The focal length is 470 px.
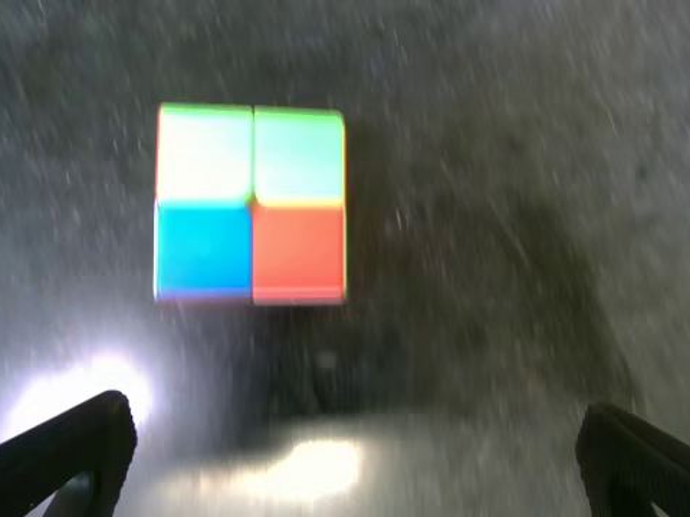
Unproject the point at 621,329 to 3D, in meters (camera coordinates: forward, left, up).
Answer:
(0.186, -0.112, -0.029)

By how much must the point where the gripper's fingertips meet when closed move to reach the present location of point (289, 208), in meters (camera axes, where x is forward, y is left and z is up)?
(0.026, 0.017, 0.045)

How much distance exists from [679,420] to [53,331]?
0.239 metres

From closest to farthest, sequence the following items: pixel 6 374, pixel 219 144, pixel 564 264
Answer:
pixel 219 144
pixel 6 374
pixel 564 264

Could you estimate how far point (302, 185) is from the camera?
0.126m

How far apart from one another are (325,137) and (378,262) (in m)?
0.063

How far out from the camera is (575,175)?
7.54 inches

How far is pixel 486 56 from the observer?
193 mm

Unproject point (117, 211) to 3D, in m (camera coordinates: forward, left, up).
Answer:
(0.169, 0.081, 0.017)

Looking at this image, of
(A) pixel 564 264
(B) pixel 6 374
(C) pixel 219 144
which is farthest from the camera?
(A) pixel 564 264

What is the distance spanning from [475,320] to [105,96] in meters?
0.161

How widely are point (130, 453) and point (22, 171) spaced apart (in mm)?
120

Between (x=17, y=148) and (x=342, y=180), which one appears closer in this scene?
(x=342, y=180)

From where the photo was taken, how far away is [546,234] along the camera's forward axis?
18.7cm

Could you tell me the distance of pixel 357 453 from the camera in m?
0.169

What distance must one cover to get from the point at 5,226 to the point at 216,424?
0.100 meters

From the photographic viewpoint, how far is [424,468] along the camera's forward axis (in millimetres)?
171

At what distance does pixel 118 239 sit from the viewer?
0.168m

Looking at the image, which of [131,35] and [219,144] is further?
[131,35]

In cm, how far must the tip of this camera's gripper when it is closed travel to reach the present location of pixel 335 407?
7.5

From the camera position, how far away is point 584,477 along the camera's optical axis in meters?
0.093

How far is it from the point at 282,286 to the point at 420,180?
85 mm

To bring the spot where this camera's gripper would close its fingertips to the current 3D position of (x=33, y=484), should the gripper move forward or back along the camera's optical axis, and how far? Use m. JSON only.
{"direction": "back", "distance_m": 0.030}

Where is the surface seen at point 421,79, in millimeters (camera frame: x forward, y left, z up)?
(188, -31, 72)

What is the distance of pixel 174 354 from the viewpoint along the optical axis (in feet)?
0.543

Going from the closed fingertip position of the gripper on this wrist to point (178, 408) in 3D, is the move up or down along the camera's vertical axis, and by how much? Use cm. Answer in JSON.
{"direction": "down", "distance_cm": 2.1}

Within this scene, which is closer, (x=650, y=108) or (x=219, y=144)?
(x=219, y=144)
